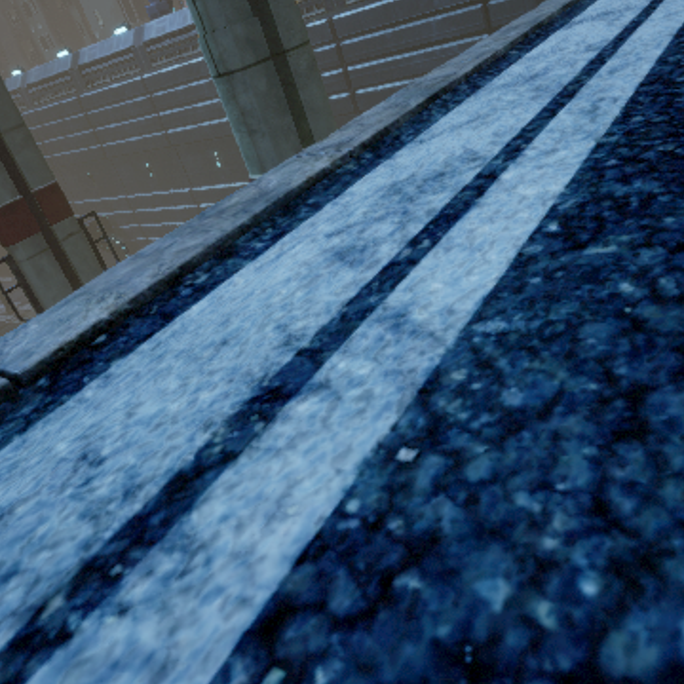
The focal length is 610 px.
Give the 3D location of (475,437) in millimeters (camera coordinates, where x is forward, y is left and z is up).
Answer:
(710, -154, -105)

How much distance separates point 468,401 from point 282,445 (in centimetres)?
25

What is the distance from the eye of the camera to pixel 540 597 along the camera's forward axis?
53 cm

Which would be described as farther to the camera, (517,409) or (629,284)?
(629,284)

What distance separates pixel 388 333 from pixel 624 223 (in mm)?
459

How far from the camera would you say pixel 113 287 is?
4.92 feet

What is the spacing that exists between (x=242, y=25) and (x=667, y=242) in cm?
996

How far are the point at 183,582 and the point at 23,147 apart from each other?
19.6 metres

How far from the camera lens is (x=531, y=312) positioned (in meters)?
0.89

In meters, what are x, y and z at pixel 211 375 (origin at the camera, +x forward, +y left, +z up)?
(1.02, 0.21, -0.05)

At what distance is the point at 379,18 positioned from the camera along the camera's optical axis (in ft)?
67.1

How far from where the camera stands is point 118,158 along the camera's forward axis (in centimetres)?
3404

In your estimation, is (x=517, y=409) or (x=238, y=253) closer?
(x=517, y=409)

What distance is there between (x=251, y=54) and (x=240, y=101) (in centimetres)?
79

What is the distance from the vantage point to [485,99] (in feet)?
7.11

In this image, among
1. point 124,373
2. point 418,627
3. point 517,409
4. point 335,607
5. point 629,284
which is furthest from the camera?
point 124,373

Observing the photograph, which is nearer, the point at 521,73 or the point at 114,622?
the point at 114,622

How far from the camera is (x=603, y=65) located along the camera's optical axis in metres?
2.01

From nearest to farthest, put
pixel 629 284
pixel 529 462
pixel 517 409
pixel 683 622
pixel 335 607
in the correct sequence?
1. pixel 683 622
2. pixel 335 607
3. pixel 529 462
4. pixel 517 409
5. pixel 629 284

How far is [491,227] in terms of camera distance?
1176 mm

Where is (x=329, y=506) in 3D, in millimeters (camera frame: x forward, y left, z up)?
(694, 13, -176)

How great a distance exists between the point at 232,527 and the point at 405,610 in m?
0.24

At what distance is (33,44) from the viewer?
2167 inches
